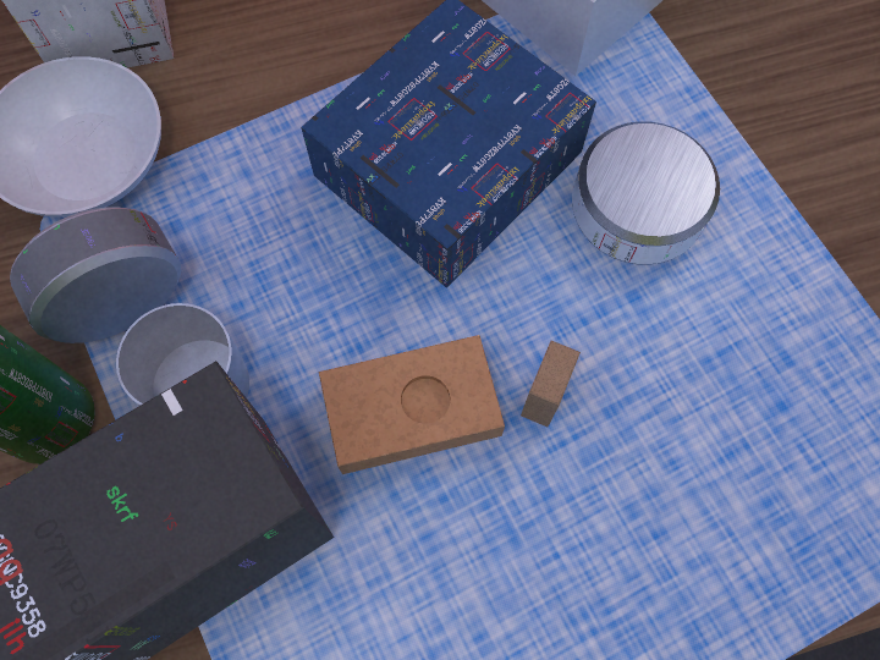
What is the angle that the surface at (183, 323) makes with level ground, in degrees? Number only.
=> 88
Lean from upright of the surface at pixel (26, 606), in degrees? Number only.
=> 90
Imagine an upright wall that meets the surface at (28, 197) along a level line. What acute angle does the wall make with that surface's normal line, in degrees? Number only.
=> 44
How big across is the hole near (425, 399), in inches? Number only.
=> 1
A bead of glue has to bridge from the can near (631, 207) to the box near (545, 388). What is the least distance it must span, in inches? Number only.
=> 3
